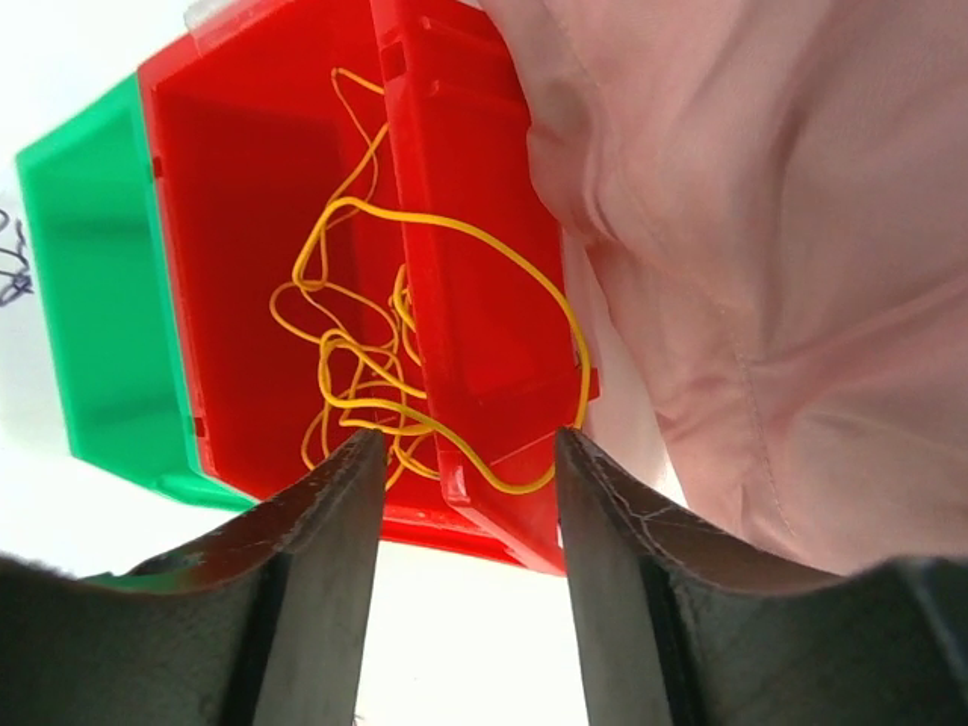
**Rotating the image by a full turn, which half holds the green tray located at column 86, row 165, left or right?**
left

**Using clock directions with 12 straight ahead, is the pink cloth located at column 826, row 165 nearer 3 o'clock or 9 o'clock for someone behind the camera facing the same way?**
3 o'clock

**Would the pink cloth located at column 826, row 165 mostly fit inside a crop of the image's right half?**
yes

